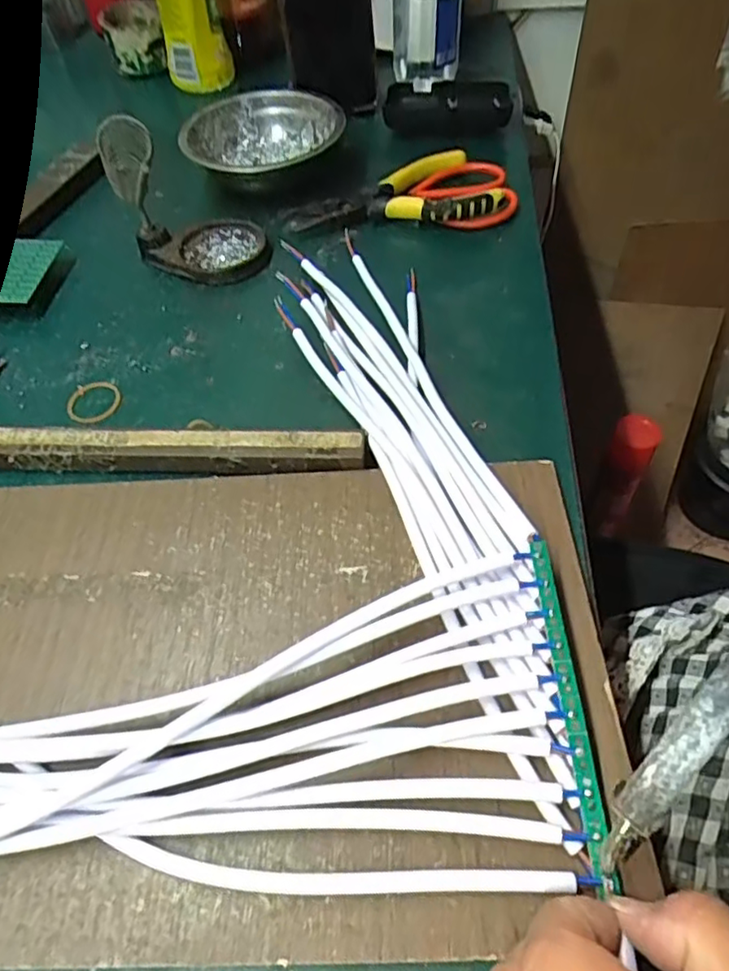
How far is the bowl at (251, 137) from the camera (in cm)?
49.6
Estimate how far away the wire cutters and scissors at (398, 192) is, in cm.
46.6
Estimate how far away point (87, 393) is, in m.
0.36
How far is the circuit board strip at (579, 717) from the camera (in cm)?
23.1
